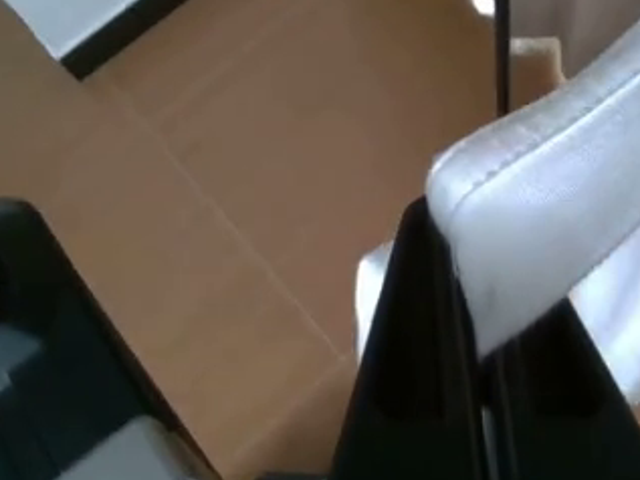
| range to the surface at column 126, row 95 | 1.9 m |
| the surface at column 301, row 136 camera depth | 1.7 m |
| the surface at column 301, row 287 distance from lens | 1.5 m |
| estimated depth of the surface at column 59, row 386 | 0.4 m |
| viewer distance to the surface at column 293, row 398 | 1.4 m |
| the surface at column 196, row 107 observed depth | 1.8 m |
| the surface at column 237, row 214 camera distance | 1.6 m |
